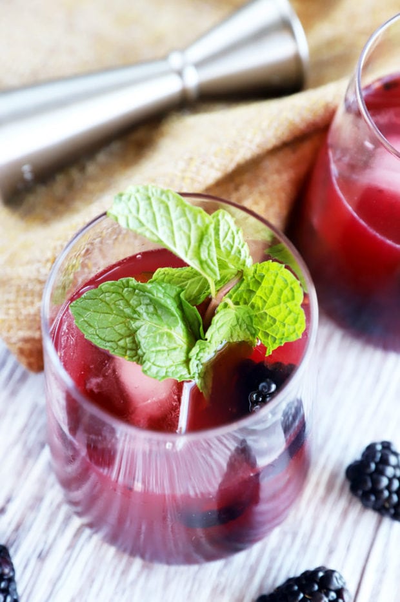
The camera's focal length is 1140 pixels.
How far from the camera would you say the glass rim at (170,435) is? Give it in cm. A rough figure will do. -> 31 cm
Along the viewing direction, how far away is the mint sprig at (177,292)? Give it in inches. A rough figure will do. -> 13 in
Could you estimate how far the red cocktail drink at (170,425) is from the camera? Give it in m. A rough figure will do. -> 0.33 m
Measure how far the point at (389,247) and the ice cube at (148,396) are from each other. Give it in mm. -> 101 mm
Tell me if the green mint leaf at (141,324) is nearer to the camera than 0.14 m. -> no
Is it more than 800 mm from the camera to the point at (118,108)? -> no
